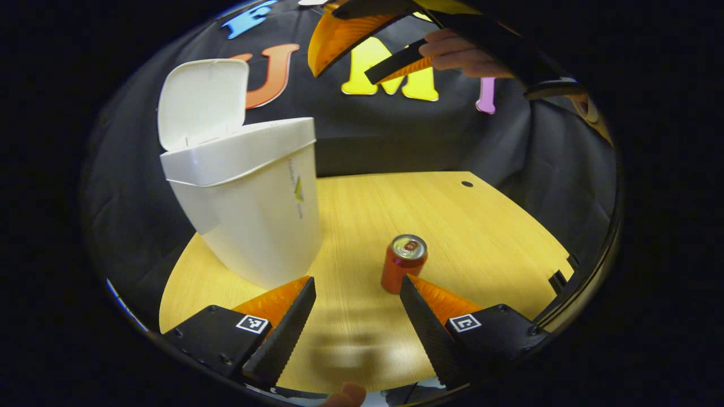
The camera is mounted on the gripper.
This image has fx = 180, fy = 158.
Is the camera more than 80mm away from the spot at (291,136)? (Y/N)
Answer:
Y.
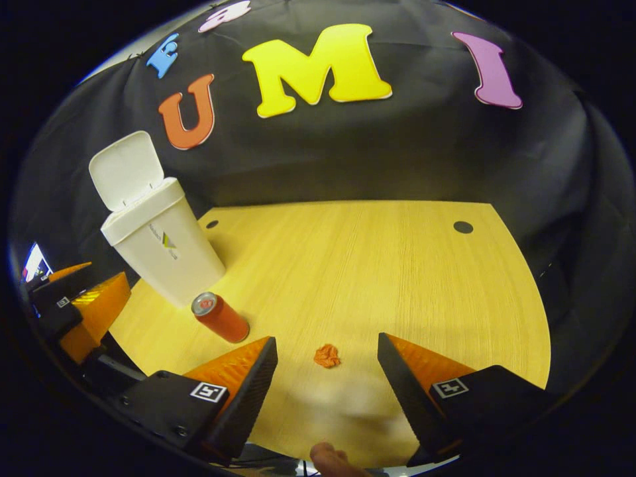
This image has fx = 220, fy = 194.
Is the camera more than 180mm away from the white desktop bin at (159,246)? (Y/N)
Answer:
Y.
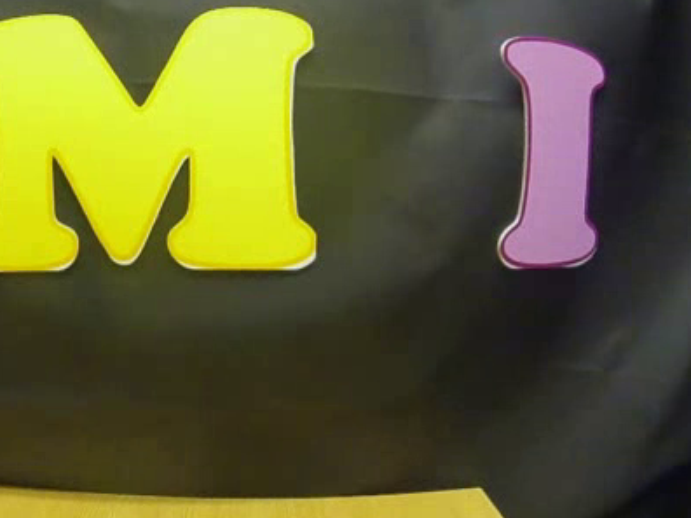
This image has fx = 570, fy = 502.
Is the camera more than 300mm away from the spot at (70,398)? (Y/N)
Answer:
Y.
